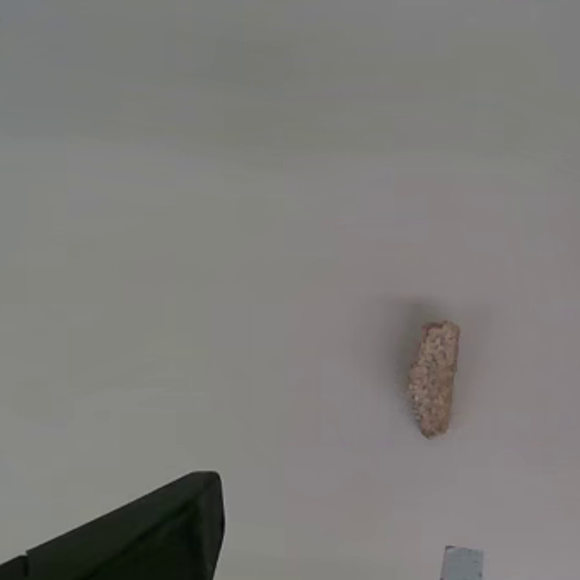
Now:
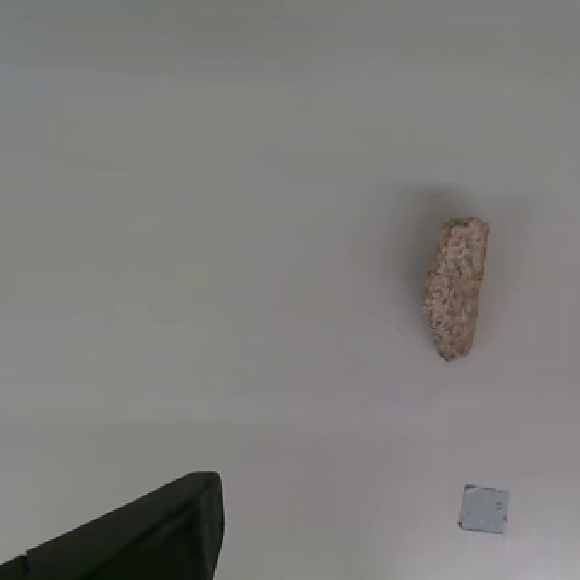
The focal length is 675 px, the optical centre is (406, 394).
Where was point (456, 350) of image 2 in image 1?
[435, 428]
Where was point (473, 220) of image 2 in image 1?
[446, 323]
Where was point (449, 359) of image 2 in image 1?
[429, 436]
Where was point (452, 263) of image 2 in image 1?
[430, 356]
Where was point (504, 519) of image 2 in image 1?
[479, 576]
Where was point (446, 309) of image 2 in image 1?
[425, 393]
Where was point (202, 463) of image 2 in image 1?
hidden
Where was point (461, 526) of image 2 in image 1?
out of view
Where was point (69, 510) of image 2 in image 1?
hidden
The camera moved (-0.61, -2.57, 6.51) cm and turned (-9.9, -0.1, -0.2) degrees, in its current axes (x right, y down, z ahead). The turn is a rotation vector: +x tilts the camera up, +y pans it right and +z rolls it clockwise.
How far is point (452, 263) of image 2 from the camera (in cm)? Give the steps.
Same point in image 1: (430, 356)
Lens distortion: small
Corrected for the turn = (430, 356) rotated by (9.9, 0.1, 0.2) degrees = (432, 237)
Parallax in y = 237 - 263 = -26 px
Pixels from centre = 237 - 394 = -157 px
Depth = (focal length * move down - pixels from centre * move ahead) / parallax = (675 * (-2.57) - (-157) * 6.51) / (-26) = (-1734.75 - (-1022.07)) / (-26) = -712.68 / (-26) = 27.4 cm
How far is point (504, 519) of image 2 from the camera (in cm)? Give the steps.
Same point in image 1: (479, 576)
Lens distortion: small
Corrected for the turn = (479, 576) rotated by (9.9, 0.1, 0.2) degrees = (478, 456)
Parallax in y = 456 - 519 = -63 px
Pixels from centre = 456 - 394 = 62 px
Depth = (focal length * move down - pixels from centre * move ahead) / parallax = (675 * (-2.57) - 62 * 6.51) / (-63) = (-1734.75 - 403.62) / (-63) = -2138.37 / (-63) = 33.9 cm
